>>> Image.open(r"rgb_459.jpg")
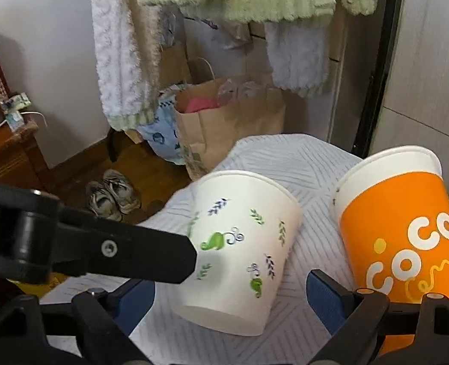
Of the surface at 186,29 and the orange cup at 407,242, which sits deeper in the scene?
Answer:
The surface at 186,29
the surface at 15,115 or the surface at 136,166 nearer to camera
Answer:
The surface at 15,115
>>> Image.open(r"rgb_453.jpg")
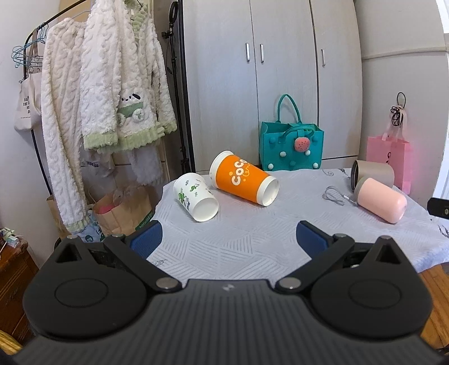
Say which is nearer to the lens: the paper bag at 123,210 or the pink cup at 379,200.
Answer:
The pink cup
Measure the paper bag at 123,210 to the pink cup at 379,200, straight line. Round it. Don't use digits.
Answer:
Thirty-nine inches
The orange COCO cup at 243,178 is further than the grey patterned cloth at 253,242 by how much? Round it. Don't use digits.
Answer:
Four inches
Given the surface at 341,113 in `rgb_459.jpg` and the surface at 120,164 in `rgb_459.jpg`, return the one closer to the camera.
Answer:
The surface at 341,113 in `rgb_459.jpg`
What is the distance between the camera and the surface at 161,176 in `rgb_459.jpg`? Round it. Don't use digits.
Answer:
Fifty-one inches
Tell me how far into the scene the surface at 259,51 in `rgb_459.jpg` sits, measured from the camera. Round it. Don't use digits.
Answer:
Forty-one inches
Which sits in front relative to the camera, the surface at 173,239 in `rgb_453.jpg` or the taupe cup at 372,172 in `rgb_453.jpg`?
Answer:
The surface at 173,239 in `rgb_453.jpg`
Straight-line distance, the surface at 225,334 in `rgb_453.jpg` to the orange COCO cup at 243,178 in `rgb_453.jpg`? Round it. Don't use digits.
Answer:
Fourteen inches
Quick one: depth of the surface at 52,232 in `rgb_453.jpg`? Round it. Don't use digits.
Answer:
Thirty-nine inches
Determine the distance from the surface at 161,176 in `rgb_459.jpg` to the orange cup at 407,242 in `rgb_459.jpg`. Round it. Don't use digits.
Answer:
Forty-eight inches
